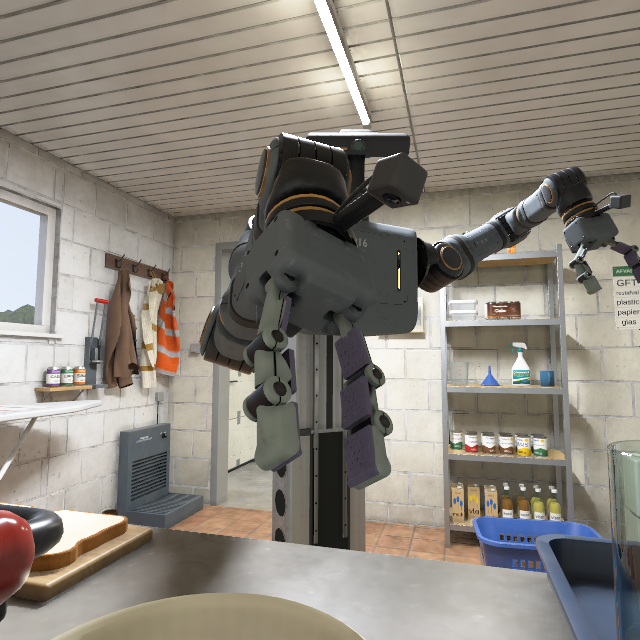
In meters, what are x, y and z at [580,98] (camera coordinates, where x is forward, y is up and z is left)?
(2.146, 1.014, -1.192)

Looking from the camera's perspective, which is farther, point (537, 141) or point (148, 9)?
point (537, 141)

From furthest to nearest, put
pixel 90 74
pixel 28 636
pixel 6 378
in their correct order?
pixel 6 378 > pixel 90 74 > pixel 28 636

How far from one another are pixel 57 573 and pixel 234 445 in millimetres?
4541

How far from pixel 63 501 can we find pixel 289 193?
3.080 meters

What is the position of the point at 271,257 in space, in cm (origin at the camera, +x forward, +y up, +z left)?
(28.5, 3.8, 2.9)

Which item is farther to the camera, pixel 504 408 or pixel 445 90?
pixel 504 408

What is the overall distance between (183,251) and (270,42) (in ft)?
7.641

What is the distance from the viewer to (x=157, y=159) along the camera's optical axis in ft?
9.199

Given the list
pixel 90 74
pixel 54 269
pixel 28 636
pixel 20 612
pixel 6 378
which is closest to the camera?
pixel 28 636

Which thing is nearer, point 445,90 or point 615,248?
point 615,248

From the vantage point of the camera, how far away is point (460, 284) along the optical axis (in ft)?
10.552

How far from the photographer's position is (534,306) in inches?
120.97

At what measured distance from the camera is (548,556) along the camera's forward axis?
15.03 inches

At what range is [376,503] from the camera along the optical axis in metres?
3.248

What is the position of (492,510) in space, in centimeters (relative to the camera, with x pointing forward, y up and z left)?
(276.1, -112.2, -101.6)

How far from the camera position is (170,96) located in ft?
7.018

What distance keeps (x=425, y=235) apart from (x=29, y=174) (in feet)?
8.102

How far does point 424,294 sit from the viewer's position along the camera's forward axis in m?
3.280

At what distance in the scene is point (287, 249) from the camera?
277 mm

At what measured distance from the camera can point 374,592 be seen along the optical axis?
393 millimetres

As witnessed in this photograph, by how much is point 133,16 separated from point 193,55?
26.0cm

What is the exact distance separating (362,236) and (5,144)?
2418mm
